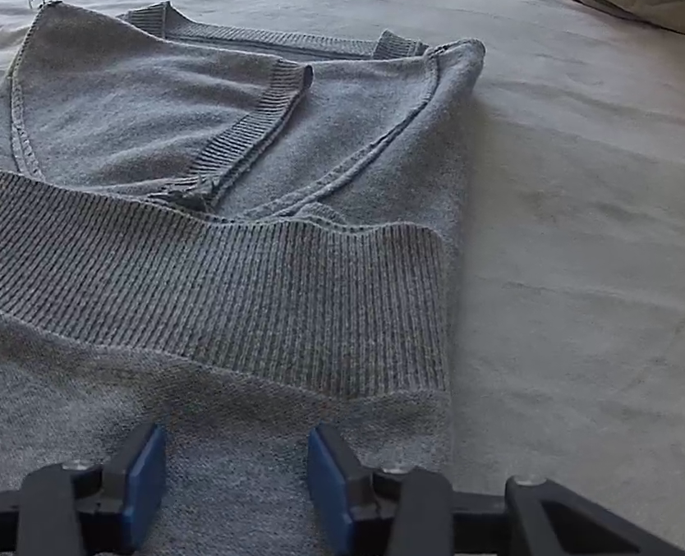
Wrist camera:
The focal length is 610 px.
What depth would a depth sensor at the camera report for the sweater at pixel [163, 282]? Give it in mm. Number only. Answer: 203
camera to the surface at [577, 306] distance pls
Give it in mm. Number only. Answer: 242
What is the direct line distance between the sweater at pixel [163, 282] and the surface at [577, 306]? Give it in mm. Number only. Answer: 165
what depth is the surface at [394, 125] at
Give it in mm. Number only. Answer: 298
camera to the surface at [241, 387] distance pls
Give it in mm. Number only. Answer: 177
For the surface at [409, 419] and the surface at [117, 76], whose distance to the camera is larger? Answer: surface at [117, 76]
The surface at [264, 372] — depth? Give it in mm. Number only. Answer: 183
